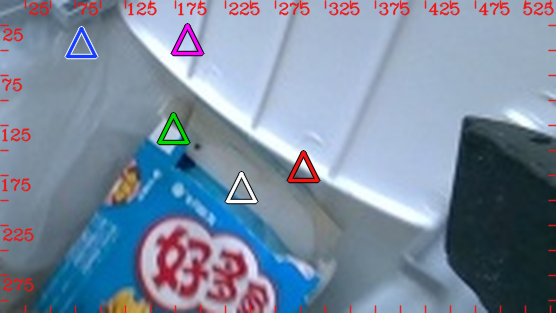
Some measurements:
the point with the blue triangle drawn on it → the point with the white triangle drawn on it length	9.3 centimetres
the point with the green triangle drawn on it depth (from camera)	28.2 centimetres
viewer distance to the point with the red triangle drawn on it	22.6 centimetres
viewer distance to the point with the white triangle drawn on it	28.3 centimetres
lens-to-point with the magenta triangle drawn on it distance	24.2 centimetres
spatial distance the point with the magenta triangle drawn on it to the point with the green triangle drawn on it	5.3 centimetres
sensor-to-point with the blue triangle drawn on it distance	25.7 centimetres
